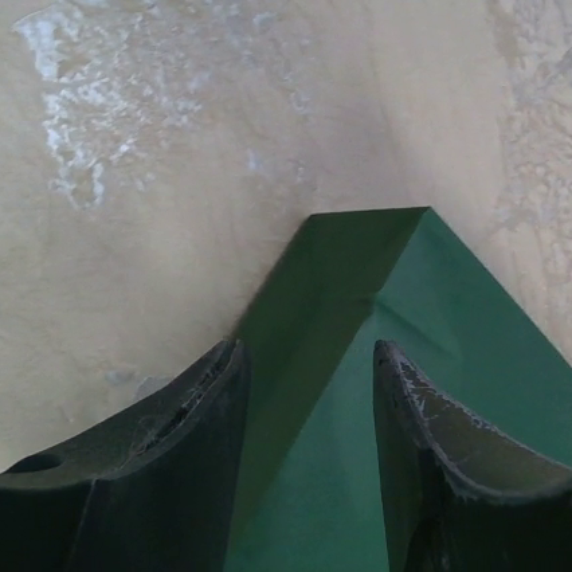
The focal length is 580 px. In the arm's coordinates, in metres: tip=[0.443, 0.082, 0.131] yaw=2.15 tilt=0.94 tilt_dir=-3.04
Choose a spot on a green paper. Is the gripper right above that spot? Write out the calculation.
Green paper: pixel (379, 277)
Spot straight below the gripper: (172, 302)
Error right in the picture ≈ 0.049 m
Error up in the picture ≈ 0.015 m
Picture right, in the arm's axes = (cos(yaw), sin(yaw)) = (cos(2.15), sin(2.15)) = (-0.547, 0.837)
Picture up, in the arm's axes = (-sin(yaw), cos(yaw)) = (-0.837, -0.547)
Move = error right · picture right + error up · picture up = 0.049 · (-0.547, 0.837) + 0.015 · (-0.837, -0.547) = (-0.039, 0.033) m
Target = tip + move = (0.443, 0.082) + (-0.039, 0.033) = (0.404, 0.115) m
Length of the move = √((-0.039)² + 0.033²) = 0.051 m
Lined up (within 0.02 m)? 0.051 ≥ 0.02, so no
